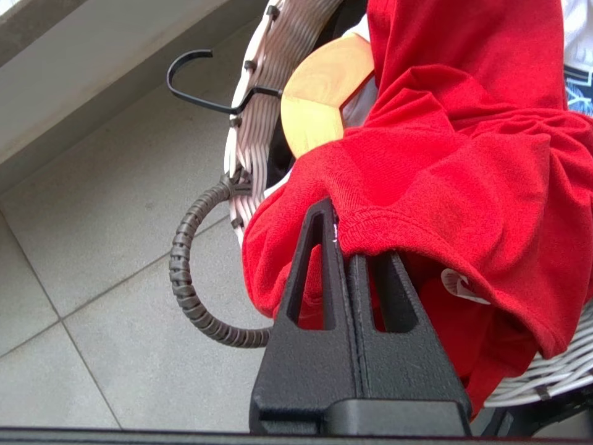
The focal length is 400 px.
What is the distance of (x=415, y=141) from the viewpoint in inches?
7.86

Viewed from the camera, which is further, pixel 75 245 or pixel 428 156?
pixel 75 245

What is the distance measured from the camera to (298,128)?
0.949 ft

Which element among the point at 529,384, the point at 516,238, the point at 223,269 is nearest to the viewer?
the point at 516,238

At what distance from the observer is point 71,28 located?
427 mm

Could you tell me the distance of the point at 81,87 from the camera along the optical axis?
53.1 cm

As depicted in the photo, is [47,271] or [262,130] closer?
[262,130]

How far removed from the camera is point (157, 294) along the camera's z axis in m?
0.678

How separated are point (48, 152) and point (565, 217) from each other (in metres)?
0.701

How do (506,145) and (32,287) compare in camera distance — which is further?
(32,287)

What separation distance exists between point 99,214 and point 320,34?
20.64 inches

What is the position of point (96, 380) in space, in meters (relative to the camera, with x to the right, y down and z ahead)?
(-0.350, 0.277, 0.703)

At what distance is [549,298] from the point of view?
188 mm

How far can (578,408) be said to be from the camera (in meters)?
0.337

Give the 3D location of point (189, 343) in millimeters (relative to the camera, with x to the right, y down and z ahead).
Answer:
(-182, 206, 681)

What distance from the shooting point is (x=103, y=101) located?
0.592 meters

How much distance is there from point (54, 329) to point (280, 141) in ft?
1.993

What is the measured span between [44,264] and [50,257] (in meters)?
0.018

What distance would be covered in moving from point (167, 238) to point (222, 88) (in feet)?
0.865

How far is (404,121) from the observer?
24.5 cm

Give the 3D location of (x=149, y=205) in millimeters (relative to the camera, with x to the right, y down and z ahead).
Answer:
(-246, -29, 678)

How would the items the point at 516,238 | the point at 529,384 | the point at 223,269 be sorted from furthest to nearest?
the point at 223,269, the point at 529,384, the point at 516,238
